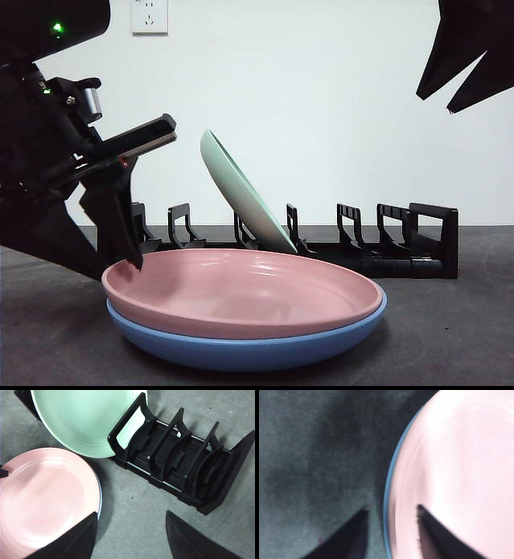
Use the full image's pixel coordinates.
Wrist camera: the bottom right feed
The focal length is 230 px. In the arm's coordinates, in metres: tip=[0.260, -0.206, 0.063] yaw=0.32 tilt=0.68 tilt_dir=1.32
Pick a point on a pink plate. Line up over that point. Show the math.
Pink plate: at (482, 472)
Going straight down, the gripper lands at: (387, 511)
Offset right in the picture ≈ 0.094 m
Offset up in the picture ≈ 0.029 m
Picture right, in the arm's axes = (cos(yaw), sin(yaw)) = (cos(0.32), sin(0.32)) = (0.949, 0.315)
Picture up, in the arm's axes = (-sin(yaw), cos(yaw)) = (-0.315, 0.949)
Move = offset right × picture right + offset up × picture up = 0.094 × (0.949, 0.315) + 0.029 × (-0.315, 0.949) = (0.080, 0.057) m
Goal = tip + move = (0.260, -0.206) + (0.080, 0.057) = (0.340, -0.149) m
Distance to move = √(0.080² + 0.057²) = 0.098 m
Lined up already (within 0.02 m)? 0.098 ≥ 0.02, so no
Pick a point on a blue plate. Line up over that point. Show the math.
Blue plate: at (388, 487)
Going straight down, the gripper lands at: (387, 511)
Offset right in the picture ≈ 0.001 m
Offset up in the picture ≈ 0.013 m
Picture right, in the arm's axes = (cos(yaw), sin(yaw)) = (cos(0.32), sin(0.32)) = (0.949, 0.315)
Picture up, in the arm's axes = (-sin(yaw), cos(yaw)) = (-0.315, 0.949)
Move = offset right × picture right + offset up × picture up = 0.001 × (0.949, 0.315) + 0.013 × (-0.315, 0.949) = (-0.003, 0.013) m
Goal = tip + move = (0.260, -0.206) + (-0.003, 0.013) = (0.257, -0.193) m
Distance to move = √((-0.003)² + 0.013²) = 0.013 m
Lined up already (within 0.02 m)? 0.013 < 0.02, so yes
